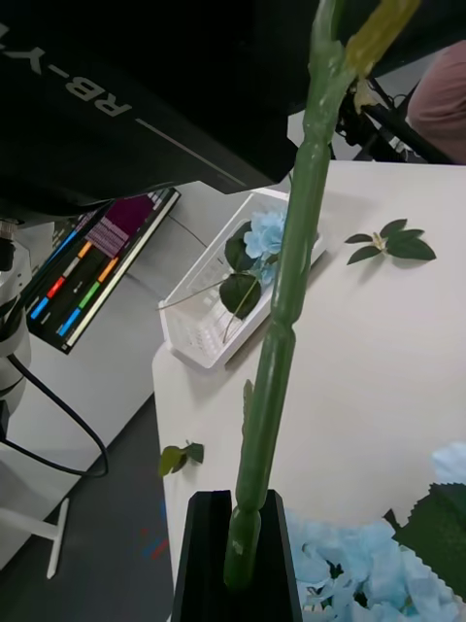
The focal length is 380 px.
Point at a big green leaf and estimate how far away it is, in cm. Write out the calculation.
Location: (240, 296)
Edges: (227, 308), (253, 277)
Apparent size = √((253 - 227)² + (308 - 277)²) = 40 px
True size ≈ 8.5 cm
Depth = focal length × true size / apparent size = 380 × 8.5 / 40 = 80.8 cm
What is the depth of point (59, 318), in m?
1.936
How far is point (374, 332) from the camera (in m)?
0.517
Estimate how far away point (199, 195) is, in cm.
235.3
